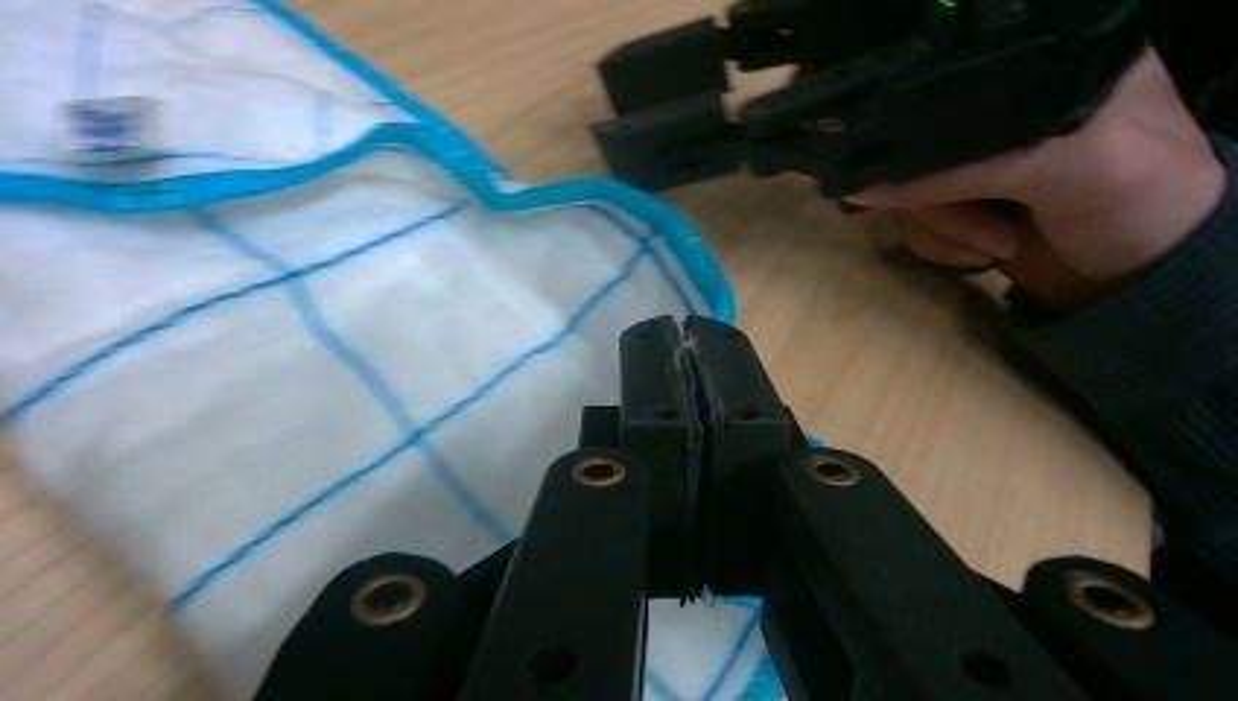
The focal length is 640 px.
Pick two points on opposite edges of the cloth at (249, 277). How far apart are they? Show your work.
True size ≈ 13.4 cm
Opposite edges: (33, 471), (433, 113)
Size in the image = √((433 - 33)² + (471 - 113)²) = 537 px
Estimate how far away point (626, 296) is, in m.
0.18
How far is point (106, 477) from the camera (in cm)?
10.9
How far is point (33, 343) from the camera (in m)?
0.11
